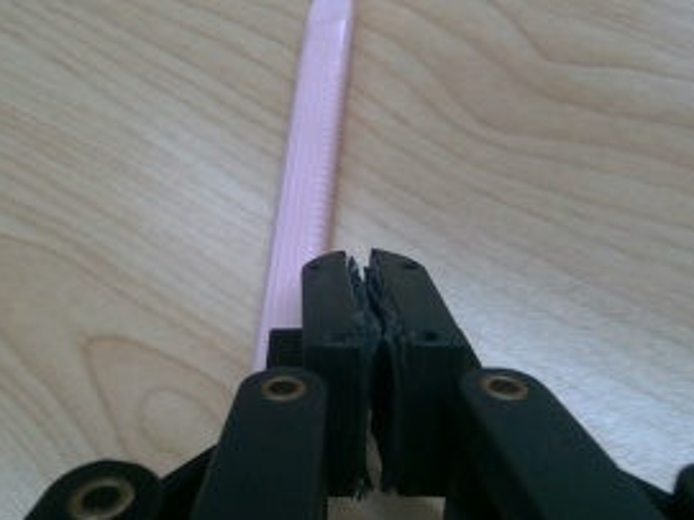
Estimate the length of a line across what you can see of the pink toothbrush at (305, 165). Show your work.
Actual span ≈ 1.2 cm
Edges: (286, 162), (335, 170)
Apparent span = √((335 − 286)² + (170 − 162)²) = 50 px
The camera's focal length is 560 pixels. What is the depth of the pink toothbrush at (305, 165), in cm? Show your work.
Distance from the camera = focal length × actual span ÷ apparent span = 560 × 1.2 ÷ 50 = 13.4 cm
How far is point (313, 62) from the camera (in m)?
0.147
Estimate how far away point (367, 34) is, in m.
0.149
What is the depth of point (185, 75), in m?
0.154
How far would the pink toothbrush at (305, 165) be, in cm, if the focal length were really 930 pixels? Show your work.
Distance from the camera = focal length × actual span ÷ apparent span = 930 × 1.2 ÷ 50 = 22.3 cm
